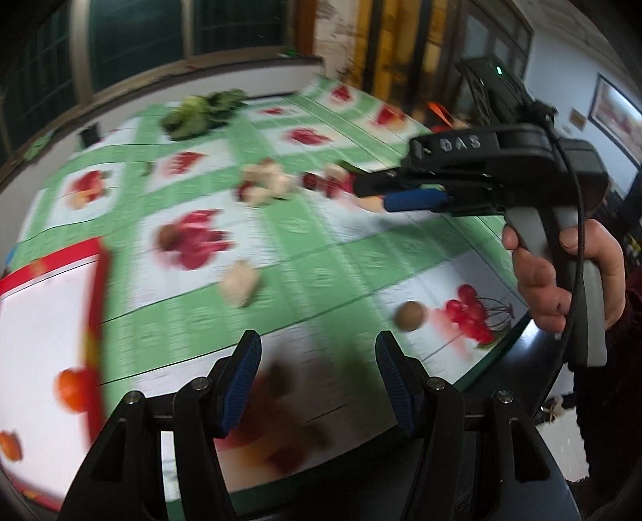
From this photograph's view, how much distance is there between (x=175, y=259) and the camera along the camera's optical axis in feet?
0.65

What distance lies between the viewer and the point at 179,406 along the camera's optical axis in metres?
0.06

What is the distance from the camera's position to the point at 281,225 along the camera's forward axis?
0.756 ft

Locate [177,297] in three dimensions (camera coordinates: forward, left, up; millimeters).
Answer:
(174, 112, -21)

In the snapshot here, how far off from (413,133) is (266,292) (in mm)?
406

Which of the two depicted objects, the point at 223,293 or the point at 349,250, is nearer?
the point at 223,293

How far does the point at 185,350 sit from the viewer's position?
0.15 meters

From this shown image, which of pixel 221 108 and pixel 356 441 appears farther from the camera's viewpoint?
pixel 221 108

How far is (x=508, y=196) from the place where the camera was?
114 millimetres

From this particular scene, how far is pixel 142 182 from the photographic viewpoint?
0.28 meters

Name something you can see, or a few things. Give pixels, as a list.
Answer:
- half-cropped red tray [96, 304]

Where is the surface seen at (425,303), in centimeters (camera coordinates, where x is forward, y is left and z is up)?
(18.4, -8.5, -2.6)

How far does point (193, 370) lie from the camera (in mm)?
140

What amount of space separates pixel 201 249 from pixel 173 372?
112mm

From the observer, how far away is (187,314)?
0.17 m

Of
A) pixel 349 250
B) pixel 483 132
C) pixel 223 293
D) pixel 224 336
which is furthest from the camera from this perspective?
pixel 349 250

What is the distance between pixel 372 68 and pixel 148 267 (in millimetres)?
1576

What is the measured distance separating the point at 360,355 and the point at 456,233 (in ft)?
0.59
